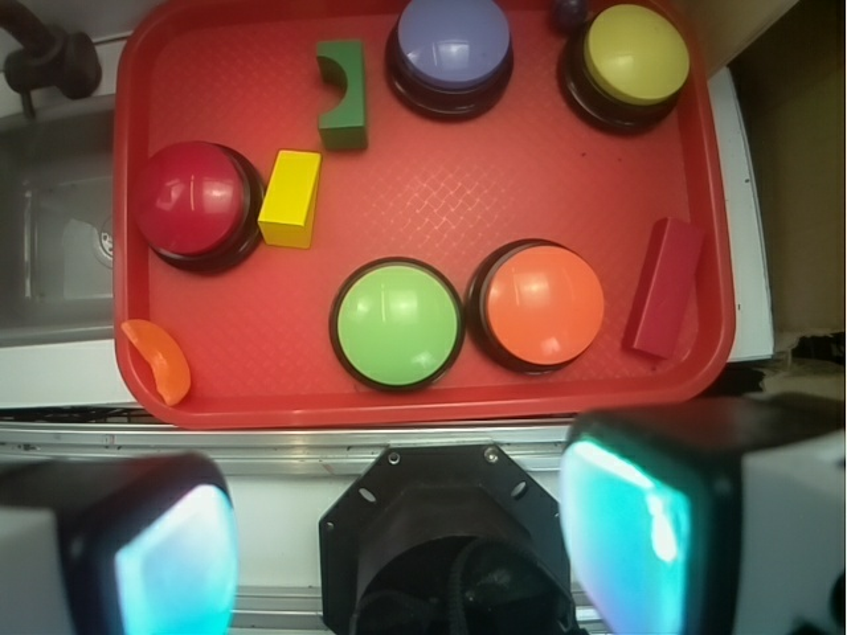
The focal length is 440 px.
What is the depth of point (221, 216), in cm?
30.0
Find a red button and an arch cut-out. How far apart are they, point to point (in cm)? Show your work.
Red button: at (193, 201), depth: about 29.6 cm
Arch cut-out: at (354, 97), depth: about 30.9 cm
Difference across the image: about 13.4 cm
Depth difference = 30.9 - 29.6 = 1.3 cm
Distance = sqrt(difference across the image^2 + depth difference^2) = sqrt(13.4^2 + 1.3^2) = 13.5 cm
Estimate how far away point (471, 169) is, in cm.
33.5
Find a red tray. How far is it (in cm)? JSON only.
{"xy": [425, 396], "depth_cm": 32.0}
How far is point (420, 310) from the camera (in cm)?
29.3
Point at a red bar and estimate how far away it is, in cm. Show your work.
Position in the image: (665, 286)
Opposite edges: (646, 355), (682, 221)
Size in pixels = sqrt((682 - 646)^2 + (355 - 221)^2) = 139 px
Actual size: about 10.8 cm
Depth = focal length * actual size / size in pixels = 440 * 10.8 / 139 = 34.2 cm
